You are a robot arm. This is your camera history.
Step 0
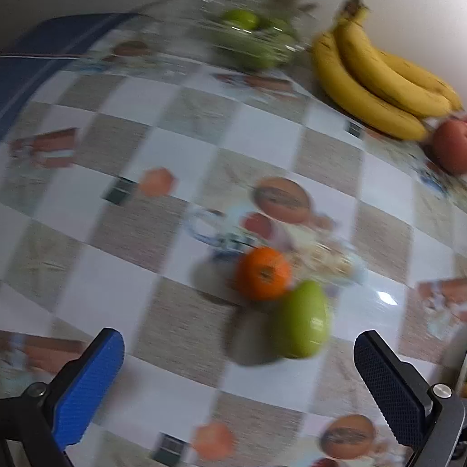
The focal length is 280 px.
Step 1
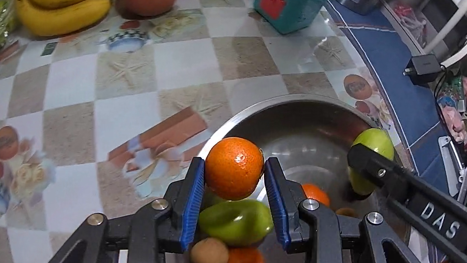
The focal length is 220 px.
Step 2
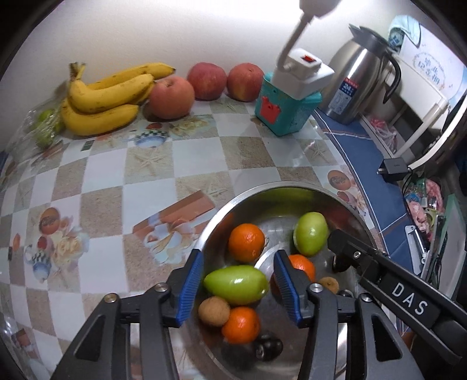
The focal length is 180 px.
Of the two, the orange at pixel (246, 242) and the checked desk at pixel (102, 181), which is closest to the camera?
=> orange
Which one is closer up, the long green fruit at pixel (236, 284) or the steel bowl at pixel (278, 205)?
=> long green fruit
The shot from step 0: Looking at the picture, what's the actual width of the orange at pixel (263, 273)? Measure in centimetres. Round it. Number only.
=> 4
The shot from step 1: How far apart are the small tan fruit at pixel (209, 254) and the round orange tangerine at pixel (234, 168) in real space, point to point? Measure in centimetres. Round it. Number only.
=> 7
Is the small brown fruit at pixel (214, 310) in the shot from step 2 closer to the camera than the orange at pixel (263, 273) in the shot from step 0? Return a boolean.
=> True
